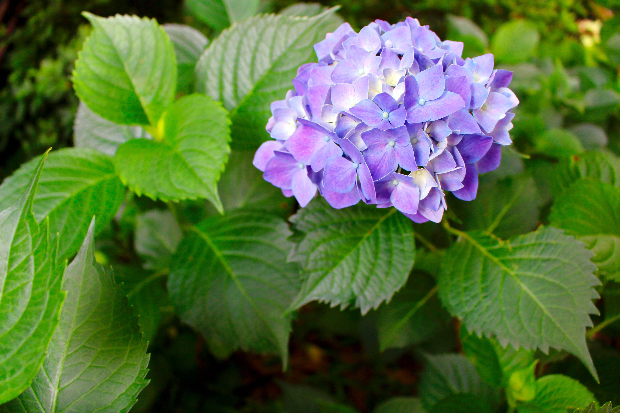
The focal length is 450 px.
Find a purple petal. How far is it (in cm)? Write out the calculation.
Position in the image: (305, 143)
Endpoints: (289, 152), (323, 133)
Size in pixels = √((323 − 289)² + (152 − 133)²) = 39 px
Real size ≈ 2.1 cm
Depth = focal length × real size ÷ size in pixels = 450 × 2.1 ÷ 39 = 24.2 cm
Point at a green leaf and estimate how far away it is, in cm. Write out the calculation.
Position in the image: (522, 289)
Endpoints: (442, 265), (597, 311)
Size in pixels = √((597 − 442)² + (311 − 265)²) = 162 px
Real size ≈ 10.2 cm
Depth = focal length × real size ÷ size in pixels = 450 × 10.2 ÷ 162 = 28.3 cm
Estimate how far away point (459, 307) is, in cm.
28.8
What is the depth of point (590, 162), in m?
0.354
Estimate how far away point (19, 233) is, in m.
0.214
